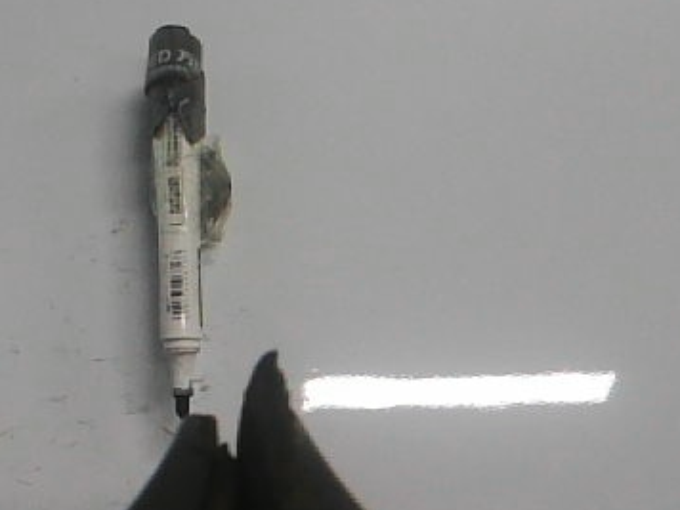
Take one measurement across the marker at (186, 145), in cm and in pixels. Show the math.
Real span ≈ 11.4 cm
Edge pixels: (179, 26), (199, 352)
Span in pixels = √((199 - 179)² + (352 - 26)²) = 327 px
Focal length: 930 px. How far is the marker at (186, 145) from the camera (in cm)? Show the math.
Depth = focal length · real span / span in pixels = 930 · 11.4 / 327 = 32.4 cm
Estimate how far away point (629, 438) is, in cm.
33.2
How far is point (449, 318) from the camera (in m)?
0.339
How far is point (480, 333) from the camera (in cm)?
33.8
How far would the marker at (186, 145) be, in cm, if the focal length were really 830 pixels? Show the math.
Depth = focal length · real span / span in pixels = 830 · 11.4 / 327 = 28.9 cm
